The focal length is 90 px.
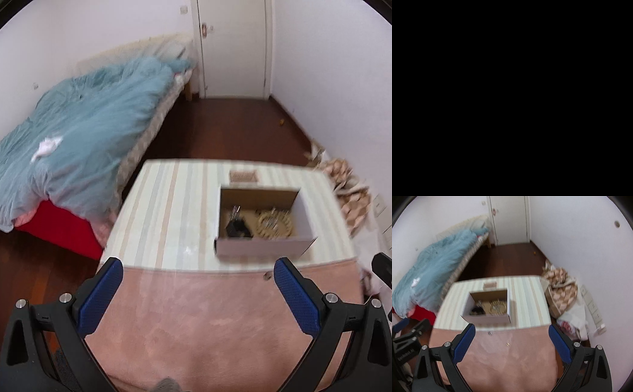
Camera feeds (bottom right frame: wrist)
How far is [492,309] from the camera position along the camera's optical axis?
39.1cm

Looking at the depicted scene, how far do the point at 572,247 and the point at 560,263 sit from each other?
334mm

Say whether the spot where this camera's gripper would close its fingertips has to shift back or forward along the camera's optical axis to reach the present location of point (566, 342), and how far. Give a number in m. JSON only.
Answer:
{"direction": "back", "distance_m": 0.062}

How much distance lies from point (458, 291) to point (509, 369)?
48.6 centimetres

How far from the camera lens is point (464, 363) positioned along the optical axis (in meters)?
0.25

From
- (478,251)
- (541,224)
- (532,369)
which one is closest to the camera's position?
(532,369)

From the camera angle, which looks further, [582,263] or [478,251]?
[478,251]

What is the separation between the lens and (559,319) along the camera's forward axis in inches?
26.68

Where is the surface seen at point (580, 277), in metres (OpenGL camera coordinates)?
(0.608, 0.186, -0.637)

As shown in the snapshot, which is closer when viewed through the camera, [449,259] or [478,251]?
[449,259]

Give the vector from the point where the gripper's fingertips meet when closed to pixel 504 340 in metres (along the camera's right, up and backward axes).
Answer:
(-0.028, -0.112, -0.178)

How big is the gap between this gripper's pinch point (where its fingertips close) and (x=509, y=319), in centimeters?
19.5

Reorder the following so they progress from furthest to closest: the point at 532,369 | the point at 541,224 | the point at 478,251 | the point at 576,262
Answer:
the point at 478,251
the point at 541,224
the point at 576,262
the point at 532,369

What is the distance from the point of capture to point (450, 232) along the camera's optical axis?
4.921 ft

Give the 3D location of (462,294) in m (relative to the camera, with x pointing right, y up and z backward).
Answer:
(-0.273, 0.021, -0.470)

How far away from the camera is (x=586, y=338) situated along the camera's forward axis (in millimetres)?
485

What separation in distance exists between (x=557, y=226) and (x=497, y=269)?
106.6 cm

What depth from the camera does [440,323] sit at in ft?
1.18

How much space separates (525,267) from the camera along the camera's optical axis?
134.0 cm

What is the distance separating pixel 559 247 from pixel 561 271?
0.42 metres

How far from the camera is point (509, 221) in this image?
5.417 ft

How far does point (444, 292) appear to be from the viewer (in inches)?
21.27

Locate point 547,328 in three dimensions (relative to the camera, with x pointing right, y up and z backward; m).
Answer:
(0.132, -0.113, -0.318)

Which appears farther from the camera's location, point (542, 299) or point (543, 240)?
point (543, 240)

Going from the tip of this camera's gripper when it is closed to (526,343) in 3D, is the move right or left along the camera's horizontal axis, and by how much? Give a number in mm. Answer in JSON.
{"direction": "right", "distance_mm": 48}

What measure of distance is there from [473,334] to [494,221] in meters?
2.43

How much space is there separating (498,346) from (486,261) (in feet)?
5.30
